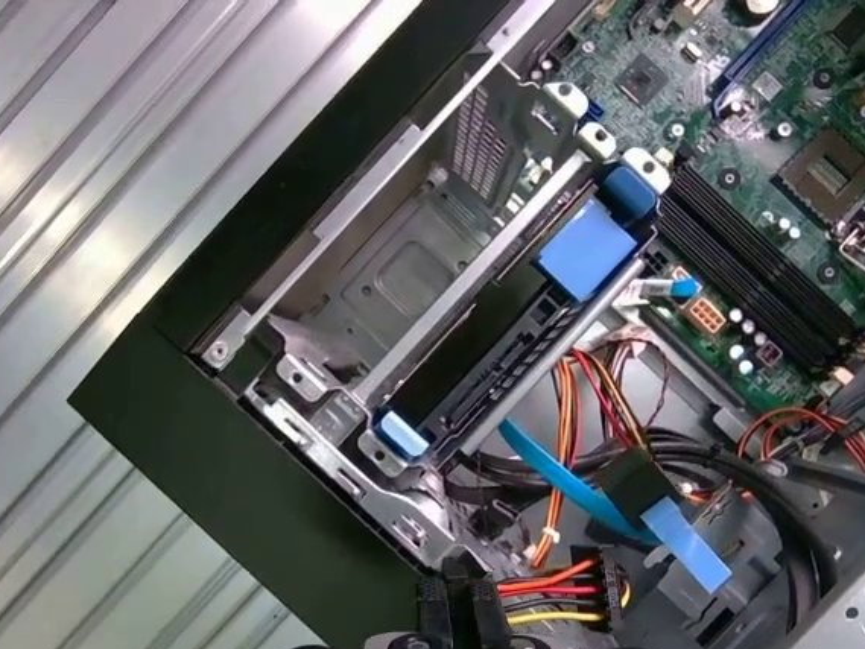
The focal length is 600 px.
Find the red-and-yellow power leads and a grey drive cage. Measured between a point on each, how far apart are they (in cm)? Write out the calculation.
Red-and-yellow power leads: pixel (541, 584), depth ≈ 16.9 cm
Grey drive cage: pixel (389, 275), depth ≈ 34.5 cm
Offset across the image ≈ 12.6 cm
Depth offset = 34.5 − 16.9 = 17.6 cm
Distance = √(offset across the image² + depth offset²) = √(12.6² + 17.6²) = 21.6 cm
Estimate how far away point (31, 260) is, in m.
0.354
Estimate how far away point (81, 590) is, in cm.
35.8
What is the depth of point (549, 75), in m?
0.325
